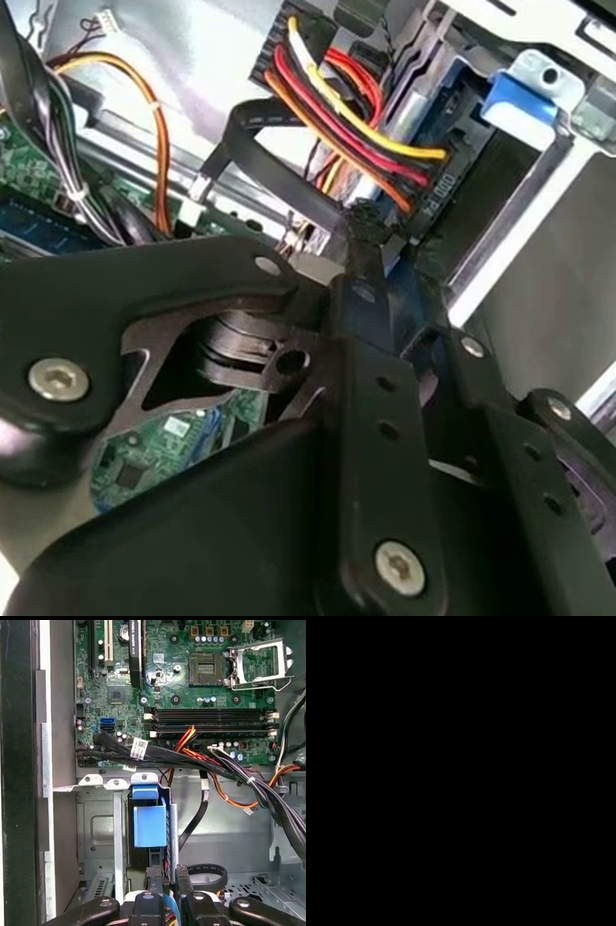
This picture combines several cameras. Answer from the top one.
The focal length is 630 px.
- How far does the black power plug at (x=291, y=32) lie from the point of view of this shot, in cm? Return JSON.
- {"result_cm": 15.7}
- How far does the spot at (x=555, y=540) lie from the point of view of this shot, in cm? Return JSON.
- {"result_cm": 7.6}
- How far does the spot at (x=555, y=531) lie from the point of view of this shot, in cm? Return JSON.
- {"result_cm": 7.7}
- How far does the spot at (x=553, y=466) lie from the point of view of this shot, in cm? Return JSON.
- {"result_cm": 9.2}
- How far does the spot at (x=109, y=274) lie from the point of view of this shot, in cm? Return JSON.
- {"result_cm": 9.0}
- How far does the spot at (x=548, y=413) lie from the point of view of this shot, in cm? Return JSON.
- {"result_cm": 11.4}
